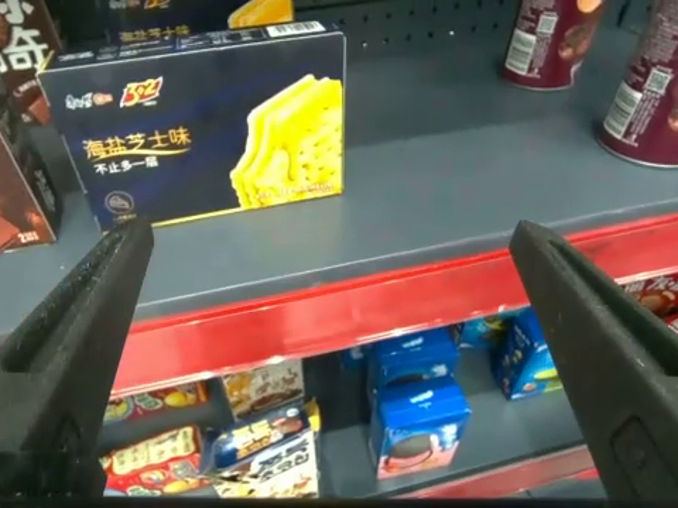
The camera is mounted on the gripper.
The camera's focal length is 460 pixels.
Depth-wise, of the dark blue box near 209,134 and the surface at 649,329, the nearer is the surface at 649,329.
